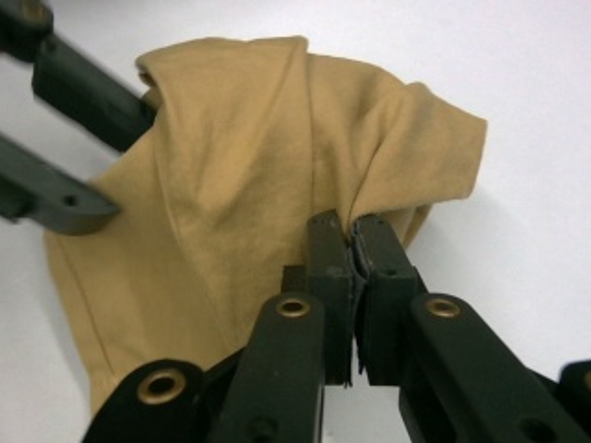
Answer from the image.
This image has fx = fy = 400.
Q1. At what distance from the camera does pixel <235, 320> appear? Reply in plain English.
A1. Roughly 0.107 m.

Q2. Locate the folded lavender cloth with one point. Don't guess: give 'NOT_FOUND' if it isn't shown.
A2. NOT_FOUND

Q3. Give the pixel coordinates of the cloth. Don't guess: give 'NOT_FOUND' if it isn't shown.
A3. <244, 167>

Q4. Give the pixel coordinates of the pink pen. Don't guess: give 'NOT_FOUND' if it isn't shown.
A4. NOT_FOUND

